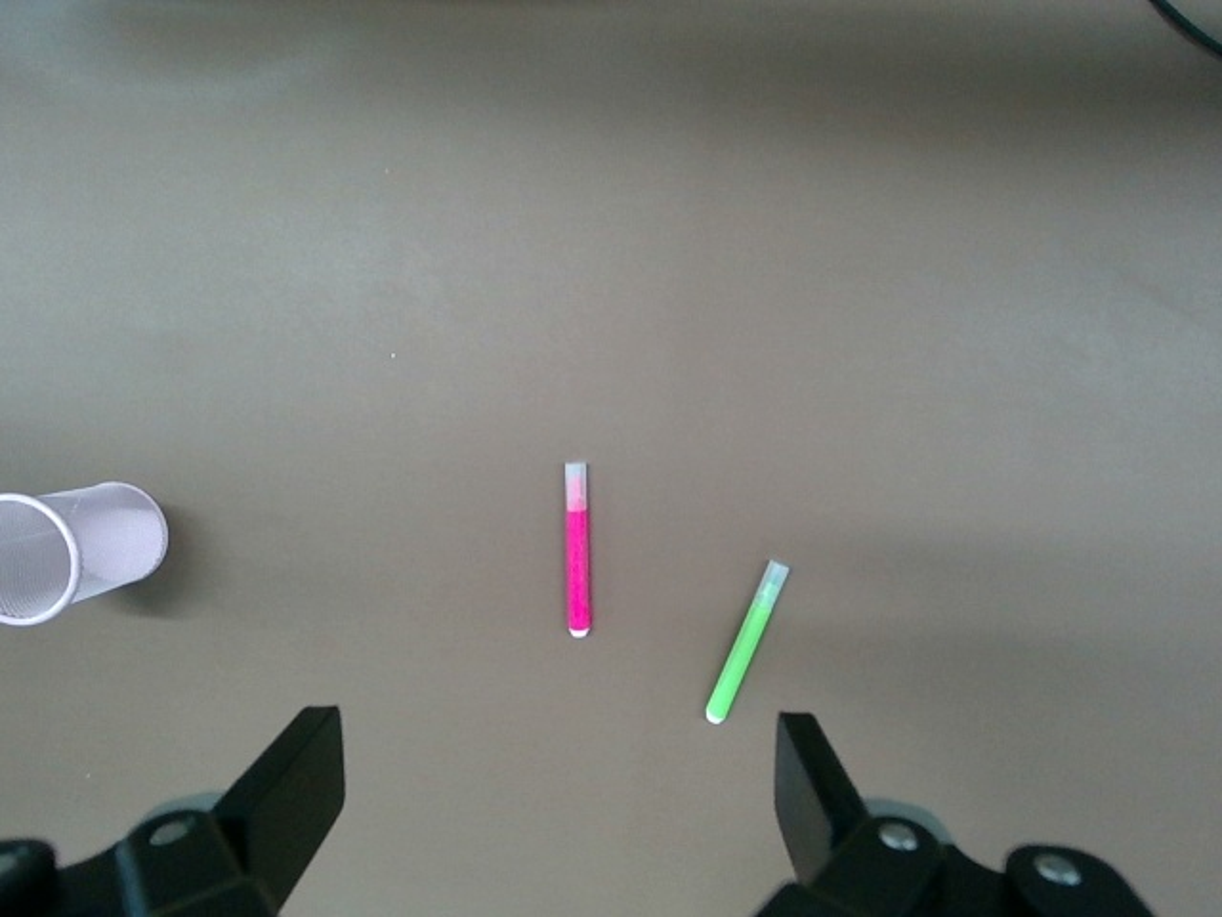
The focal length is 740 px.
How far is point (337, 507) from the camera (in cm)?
57.6
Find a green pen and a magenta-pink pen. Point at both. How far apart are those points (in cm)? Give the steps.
Green pen: at (774, 577), depth ≈ 54.9 cm
Magenta-pink pen: at (575, 469), depth ≈ 55.2 cm
Offset in the image plane ≈ 16.8 cm
Depth offset = 55.2 - 54.9 = 0.3 cm
Total distance = √(offset in the image plane² + depth offset²) = √(16.8² + 0.3²) = 16.8 cm
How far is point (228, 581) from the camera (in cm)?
58.8
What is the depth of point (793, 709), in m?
0.56
